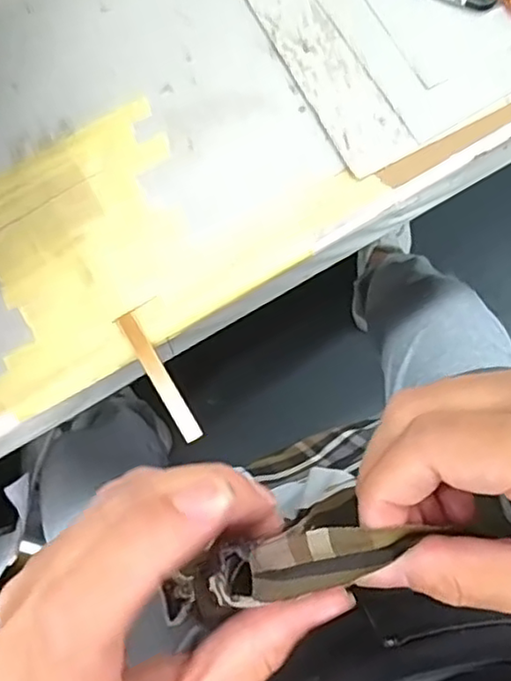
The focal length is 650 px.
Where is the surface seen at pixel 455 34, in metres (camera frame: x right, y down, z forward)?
(0.120, -0.183, 0.382)

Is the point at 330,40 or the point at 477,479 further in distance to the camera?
the point at 330,40

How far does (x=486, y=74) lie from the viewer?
1.239 ft

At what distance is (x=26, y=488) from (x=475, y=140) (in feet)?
1.584

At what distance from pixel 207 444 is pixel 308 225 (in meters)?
0.727

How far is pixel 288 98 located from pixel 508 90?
0.130 m

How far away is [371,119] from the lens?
0.379m

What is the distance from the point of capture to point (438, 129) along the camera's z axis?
37.2 centimetres

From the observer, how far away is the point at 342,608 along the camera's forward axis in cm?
18.1

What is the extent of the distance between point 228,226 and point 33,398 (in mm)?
144

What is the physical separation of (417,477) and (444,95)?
281 millimetres

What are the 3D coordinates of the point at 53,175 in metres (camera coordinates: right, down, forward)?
(-0.117, -0.096, 0.380)

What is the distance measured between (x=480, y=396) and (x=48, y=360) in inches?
10.01

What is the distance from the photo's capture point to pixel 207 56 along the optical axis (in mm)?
391

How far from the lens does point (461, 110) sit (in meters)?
0.373

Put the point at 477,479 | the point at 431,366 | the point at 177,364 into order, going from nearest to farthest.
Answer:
1. the point at 477,479
2. the point at 431,366
3. the point at 177,364

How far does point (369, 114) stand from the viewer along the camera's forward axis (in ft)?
1.245

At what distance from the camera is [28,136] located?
1.271 ft

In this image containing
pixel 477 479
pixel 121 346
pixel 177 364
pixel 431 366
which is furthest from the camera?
pixel 177 364

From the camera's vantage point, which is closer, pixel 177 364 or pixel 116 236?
pixel 116 236

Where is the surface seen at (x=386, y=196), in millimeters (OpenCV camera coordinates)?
(76, -84, 374)

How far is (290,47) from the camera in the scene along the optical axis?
1.276ft

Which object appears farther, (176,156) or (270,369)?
(270,369)
